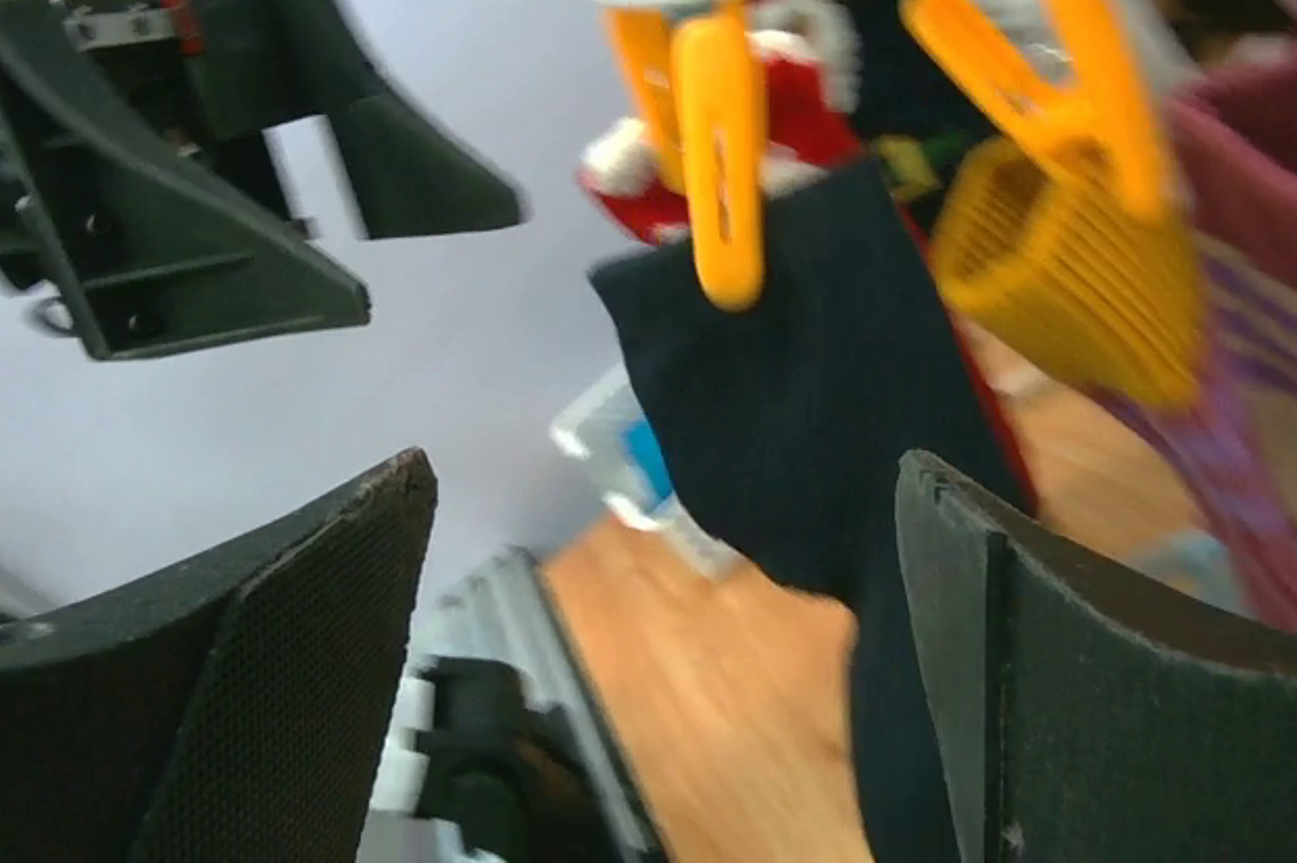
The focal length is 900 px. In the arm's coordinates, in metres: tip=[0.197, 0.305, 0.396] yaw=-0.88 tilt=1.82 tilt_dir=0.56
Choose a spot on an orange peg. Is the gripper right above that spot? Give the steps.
Orange peg: at (726, 132)
Spot straight below the gripper: below the image
Offset right in the image ~ 0.027 m
Offset up in the image ~ 0.065 m
Image right, in the arm's axes = (cos(yaw), sin(yaw)) = (cos(-0.88), sin(-0.88)) = (0.637, -0.771)
Image up, in the arm's axes = (-sin(yaw), cos(yaw)) = (0.771, 0.637)
Move = offset right * image right + offset up * image up = 0.027 * (0.637, -0.771) + 0.065 * (0.771, 0.637) = (0.067, 0.021) m
Goal = tip + move = (0.197, 0.305) + (0.067, 0.021) = (0.264, 0.326) m
Distance to move = sqrt(0.067**2 + 0.021**2) = 0.070 m
Lined up (within 0.02 m)? 0.070 >= 0.02, so no
